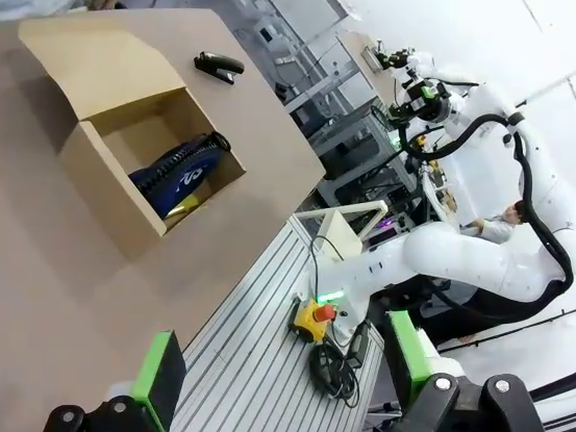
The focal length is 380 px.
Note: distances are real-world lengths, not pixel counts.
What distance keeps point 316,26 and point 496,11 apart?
1.996 meters

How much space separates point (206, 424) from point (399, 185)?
7.759 ft

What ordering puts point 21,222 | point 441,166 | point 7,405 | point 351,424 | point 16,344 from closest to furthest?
point 7,405 < point 16,344 < point 21,222 < point 351,424 < point 441,166

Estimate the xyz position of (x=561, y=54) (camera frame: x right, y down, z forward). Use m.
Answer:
(2.934, -1.729, 2.990)

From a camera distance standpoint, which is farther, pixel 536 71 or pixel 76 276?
pixel 536 71

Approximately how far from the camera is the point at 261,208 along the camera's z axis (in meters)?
0.765

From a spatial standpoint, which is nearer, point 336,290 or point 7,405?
point 7,405

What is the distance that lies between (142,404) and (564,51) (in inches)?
178.12

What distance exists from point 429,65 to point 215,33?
178.4 centimetres

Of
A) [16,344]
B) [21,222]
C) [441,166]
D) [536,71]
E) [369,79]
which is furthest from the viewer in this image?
[536,71]

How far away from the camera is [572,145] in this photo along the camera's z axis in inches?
134.36

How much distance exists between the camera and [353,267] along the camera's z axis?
95.5cm

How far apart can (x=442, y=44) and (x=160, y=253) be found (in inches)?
156.42

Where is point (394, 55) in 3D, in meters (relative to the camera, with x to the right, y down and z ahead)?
(0.744, -1.117, 2.394)

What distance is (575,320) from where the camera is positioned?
2205 mm

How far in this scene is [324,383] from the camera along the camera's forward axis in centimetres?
85.7

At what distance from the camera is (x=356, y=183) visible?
2.785 meters

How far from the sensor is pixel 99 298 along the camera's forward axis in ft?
1.382

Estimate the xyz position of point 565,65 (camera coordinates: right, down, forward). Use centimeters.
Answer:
(298.8, -163.0, 303.0)

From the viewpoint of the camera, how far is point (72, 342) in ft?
1.209

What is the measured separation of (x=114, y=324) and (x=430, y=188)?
95.44 inches

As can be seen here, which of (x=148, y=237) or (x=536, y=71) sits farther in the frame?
(x=536, y=71)

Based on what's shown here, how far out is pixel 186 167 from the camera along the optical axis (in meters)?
0.490
